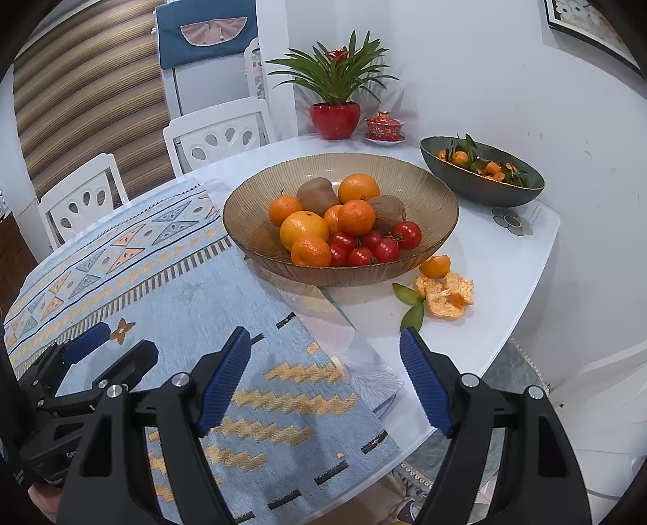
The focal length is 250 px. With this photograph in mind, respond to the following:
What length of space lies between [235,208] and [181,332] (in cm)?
16.1

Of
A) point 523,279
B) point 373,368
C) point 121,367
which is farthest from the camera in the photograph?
point 523,279

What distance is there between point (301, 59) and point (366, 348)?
69.4cm

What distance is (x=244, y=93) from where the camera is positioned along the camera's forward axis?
0.99m

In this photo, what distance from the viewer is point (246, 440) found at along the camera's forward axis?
139mm

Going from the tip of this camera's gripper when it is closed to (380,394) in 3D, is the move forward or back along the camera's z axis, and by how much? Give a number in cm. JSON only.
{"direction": "forward", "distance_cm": 3.5}

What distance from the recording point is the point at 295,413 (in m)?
0.16

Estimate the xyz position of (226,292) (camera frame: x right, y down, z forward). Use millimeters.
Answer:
(-101, 27, 245)

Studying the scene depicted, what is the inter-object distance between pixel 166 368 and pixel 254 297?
0.11 m

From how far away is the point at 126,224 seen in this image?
15.17 inches

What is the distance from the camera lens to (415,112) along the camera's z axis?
1.874 ft

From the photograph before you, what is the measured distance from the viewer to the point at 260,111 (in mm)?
725

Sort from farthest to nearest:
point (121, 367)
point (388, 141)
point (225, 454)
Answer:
point (388, 141), point (225, 454), point (121, 367)

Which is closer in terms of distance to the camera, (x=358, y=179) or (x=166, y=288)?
(x=166, y=288)

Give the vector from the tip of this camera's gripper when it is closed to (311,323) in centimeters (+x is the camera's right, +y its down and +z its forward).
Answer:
(-1.1, 1.3, 8.4)

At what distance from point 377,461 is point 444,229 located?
0.737 feet

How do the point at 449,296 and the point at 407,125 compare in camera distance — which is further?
the point at 407,125

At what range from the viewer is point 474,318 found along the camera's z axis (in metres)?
0.22

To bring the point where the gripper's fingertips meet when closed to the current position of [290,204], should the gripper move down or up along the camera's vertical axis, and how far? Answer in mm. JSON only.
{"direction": "up", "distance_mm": 115}

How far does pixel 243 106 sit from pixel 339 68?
13.81 inches

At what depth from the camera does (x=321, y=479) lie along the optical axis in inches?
4.89

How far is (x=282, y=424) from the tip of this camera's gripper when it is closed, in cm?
8.4

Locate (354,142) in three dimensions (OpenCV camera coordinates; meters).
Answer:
(0.090, -0.364, 0.665)

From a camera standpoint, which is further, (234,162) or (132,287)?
(234,162)

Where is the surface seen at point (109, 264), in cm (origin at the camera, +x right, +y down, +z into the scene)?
(-36.1, -0.4, 30.6)

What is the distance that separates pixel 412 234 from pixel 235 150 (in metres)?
0.71

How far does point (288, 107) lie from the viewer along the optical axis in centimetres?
72.9
